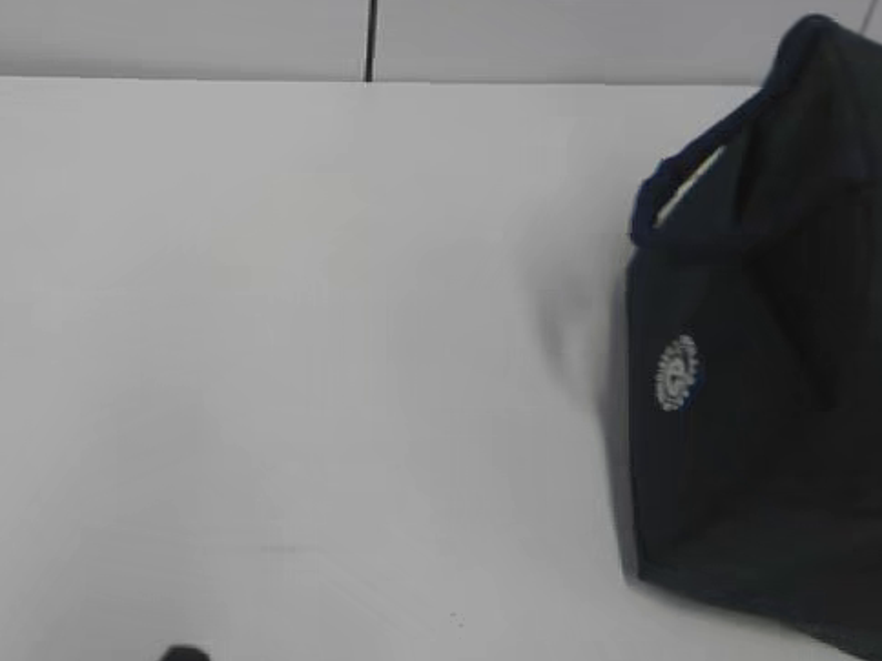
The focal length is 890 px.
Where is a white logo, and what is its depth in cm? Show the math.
Position in the image: (675, 379)
Edge pixels: (677, 337), (677, 408)
Size in the image = 408 - 337 = 71 px
Actual size ≈ 2.8 cm
Distance from the camera = focal length * actual size / size in the image = 890 * 2.8 / 71 = 35.1 cm
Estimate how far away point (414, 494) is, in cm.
37.9
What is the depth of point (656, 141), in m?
0.55
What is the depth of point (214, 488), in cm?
37.7
